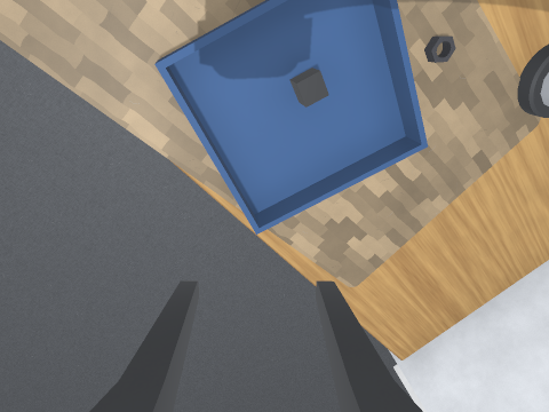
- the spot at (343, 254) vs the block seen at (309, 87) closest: The block seen at (309, 87).
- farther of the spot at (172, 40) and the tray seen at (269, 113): The tray seen at (269, 113).
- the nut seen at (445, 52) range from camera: 15 inches.
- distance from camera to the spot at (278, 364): 81 inches.
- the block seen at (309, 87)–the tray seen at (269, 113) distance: 2 inches.
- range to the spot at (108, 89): 13 inches.
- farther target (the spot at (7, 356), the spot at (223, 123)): The spot at (7, 356).
